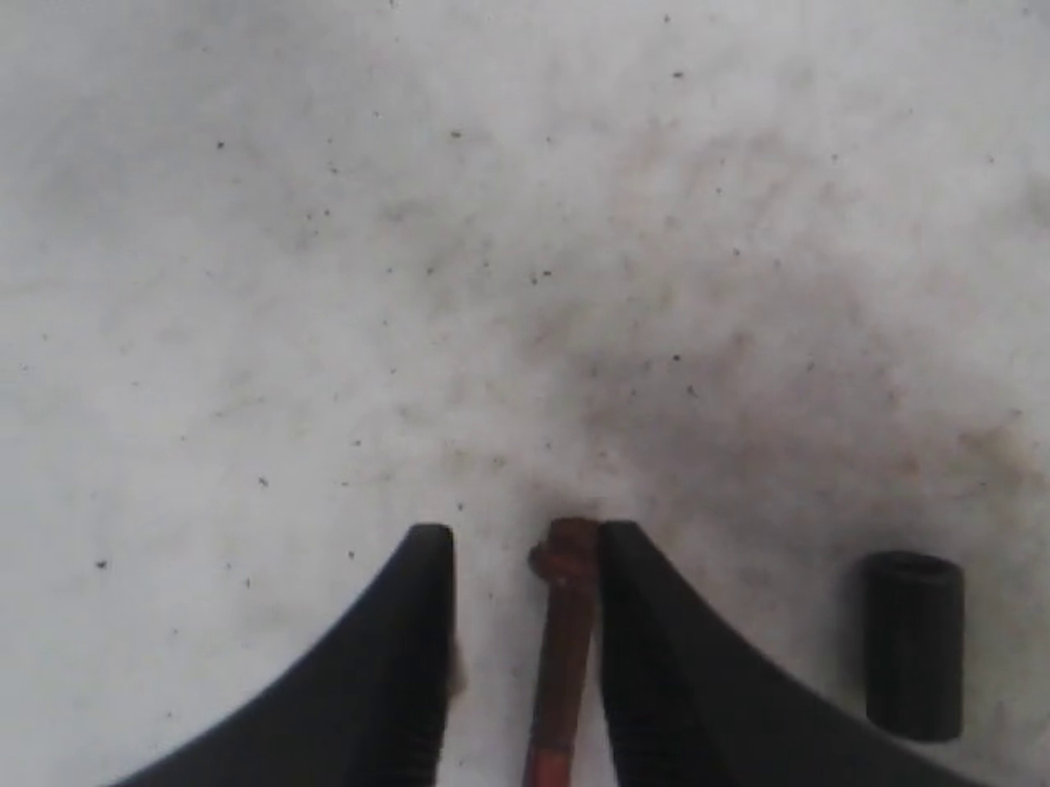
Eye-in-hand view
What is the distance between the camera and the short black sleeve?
Roughly 157 millimeters
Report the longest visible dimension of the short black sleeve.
Roughly 36 millimeters
